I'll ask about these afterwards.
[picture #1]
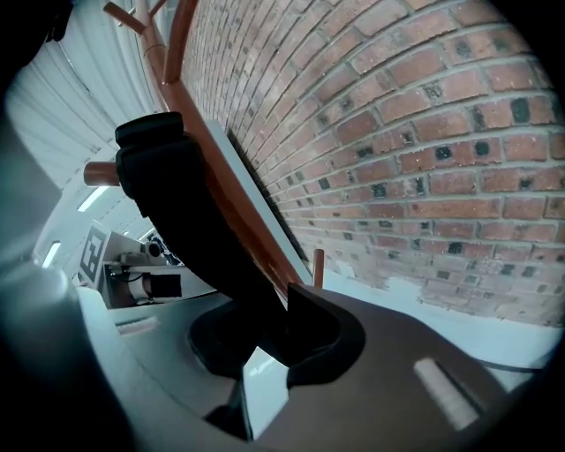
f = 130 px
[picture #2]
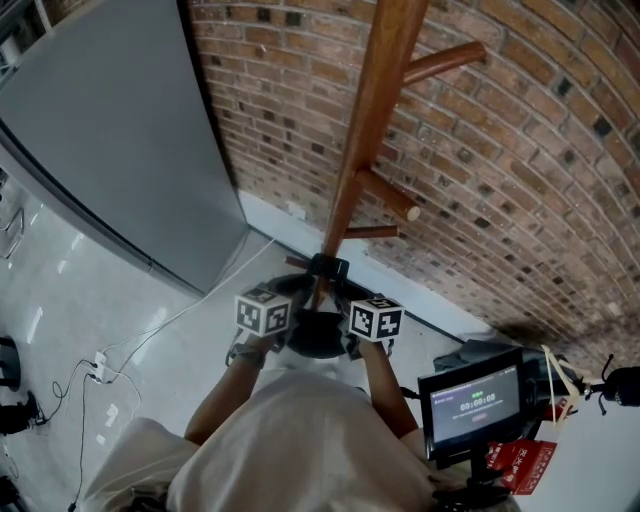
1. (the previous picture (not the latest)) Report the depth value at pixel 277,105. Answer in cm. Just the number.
36
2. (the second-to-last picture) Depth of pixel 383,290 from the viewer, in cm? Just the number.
50
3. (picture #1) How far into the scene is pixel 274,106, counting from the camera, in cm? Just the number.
37
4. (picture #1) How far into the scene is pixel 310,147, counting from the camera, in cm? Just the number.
39
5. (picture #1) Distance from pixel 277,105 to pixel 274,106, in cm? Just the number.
2
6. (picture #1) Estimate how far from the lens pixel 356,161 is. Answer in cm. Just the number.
31
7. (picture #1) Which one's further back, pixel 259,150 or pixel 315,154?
pixel 259,150
